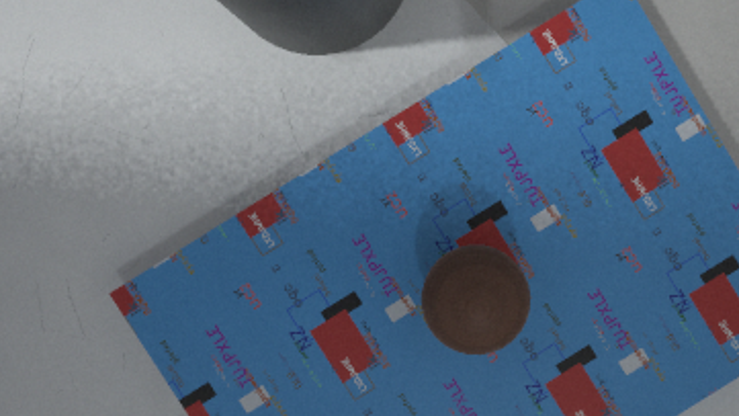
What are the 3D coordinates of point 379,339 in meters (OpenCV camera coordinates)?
(0.005, 0.052, 0.256)

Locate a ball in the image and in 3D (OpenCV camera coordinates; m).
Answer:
[475, 300], at (0.036, 0.031, 0.212)

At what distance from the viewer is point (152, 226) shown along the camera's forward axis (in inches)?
10.84

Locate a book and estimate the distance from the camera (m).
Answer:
(531,179), 0.247 m

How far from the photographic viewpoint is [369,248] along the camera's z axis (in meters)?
0.255

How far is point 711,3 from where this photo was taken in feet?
0.812

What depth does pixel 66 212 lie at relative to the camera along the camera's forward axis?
27.9 centimetres

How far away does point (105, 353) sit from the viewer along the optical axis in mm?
279

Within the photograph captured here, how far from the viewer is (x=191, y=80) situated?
0.272 m

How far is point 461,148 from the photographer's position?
0.250 m

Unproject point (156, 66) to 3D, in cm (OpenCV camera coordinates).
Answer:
(-8.4, -5.7, 27.3)

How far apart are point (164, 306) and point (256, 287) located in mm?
37

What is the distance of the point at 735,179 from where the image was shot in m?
0.238

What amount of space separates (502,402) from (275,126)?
0.472 feet
